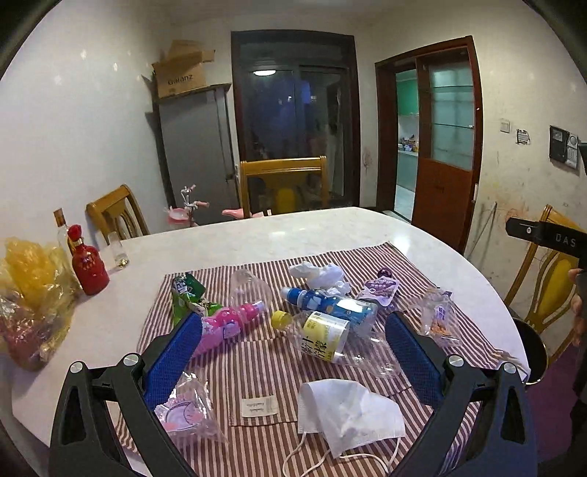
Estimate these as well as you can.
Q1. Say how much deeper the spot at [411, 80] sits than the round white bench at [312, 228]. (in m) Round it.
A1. 1.32

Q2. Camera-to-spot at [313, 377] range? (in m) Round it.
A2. 0.28

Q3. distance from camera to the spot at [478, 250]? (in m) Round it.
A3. 1.41

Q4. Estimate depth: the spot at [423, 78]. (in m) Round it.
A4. 1.54

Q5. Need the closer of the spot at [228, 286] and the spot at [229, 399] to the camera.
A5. spot at [229, 399]

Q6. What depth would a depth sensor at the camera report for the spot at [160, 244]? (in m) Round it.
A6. 0.68

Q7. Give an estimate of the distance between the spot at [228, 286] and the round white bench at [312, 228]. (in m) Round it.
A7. 0.35

